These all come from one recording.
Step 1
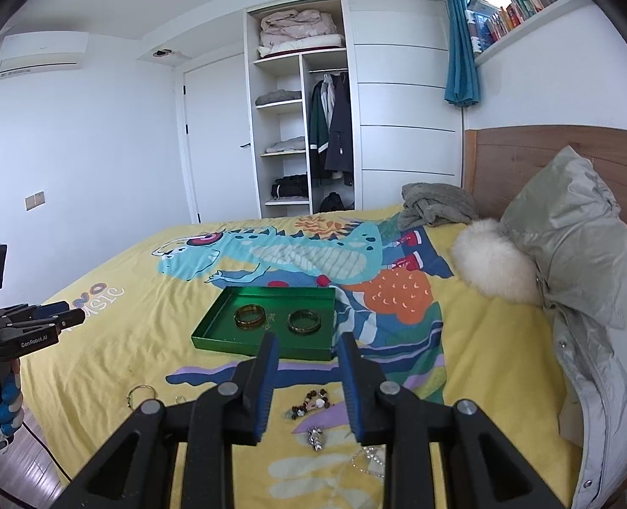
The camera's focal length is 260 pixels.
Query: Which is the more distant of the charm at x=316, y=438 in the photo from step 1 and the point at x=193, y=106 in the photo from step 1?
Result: point at x=193, y=106 in the photo from step 1
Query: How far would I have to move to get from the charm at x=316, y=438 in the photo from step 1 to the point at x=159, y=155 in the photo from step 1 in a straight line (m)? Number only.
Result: 2.7
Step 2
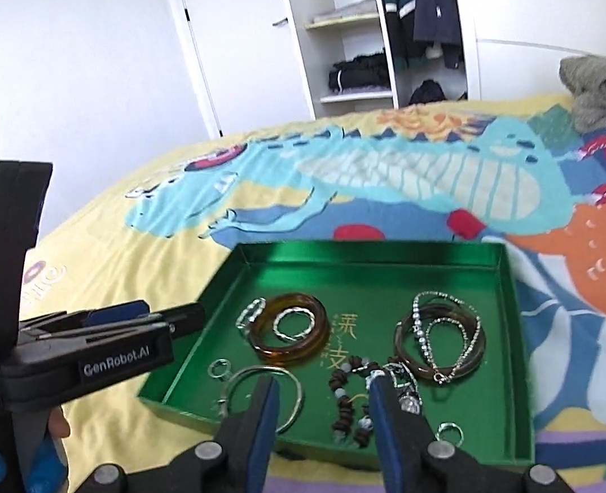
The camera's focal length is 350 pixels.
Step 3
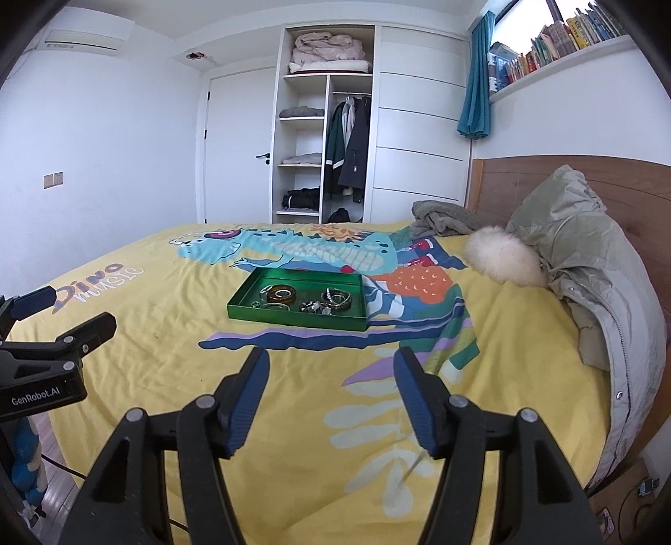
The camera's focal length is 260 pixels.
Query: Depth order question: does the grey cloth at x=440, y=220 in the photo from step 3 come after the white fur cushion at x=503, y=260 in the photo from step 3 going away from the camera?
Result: yes
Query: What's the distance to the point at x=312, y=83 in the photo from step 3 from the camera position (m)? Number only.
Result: 1.6
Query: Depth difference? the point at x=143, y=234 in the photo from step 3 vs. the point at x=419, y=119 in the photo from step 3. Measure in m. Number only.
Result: 0.4
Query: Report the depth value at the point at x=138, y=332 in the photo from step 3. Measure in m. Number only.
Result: 0.4
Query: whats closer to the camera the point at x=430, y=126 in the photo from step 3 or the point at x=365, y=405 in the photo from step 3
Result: point at x=365, y=405 in the photo from step 3
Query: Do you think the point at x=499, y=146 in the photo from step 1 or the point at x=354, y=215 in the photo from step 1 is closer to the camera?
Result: point at x=499, y=146 in the photo from step 1
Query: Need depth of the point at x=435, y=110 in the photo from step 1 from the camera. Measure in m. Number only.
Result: 1.3
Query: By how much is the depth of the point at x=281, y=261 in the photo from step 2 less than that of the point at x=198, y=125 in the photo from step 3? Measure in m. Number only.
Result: 1.8
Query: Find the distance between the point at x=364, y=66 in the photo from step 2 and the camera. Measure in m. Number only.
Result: 1.4
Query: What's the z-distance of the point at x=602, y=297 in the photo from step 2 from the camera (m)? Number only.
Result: 0.2
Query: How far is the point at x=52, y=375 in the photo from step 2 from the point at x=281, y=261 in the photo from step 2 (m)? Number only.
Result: 0.3
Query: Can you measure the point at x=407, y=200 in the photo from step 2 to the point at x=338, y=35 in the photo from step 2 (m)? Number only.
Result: 1.6
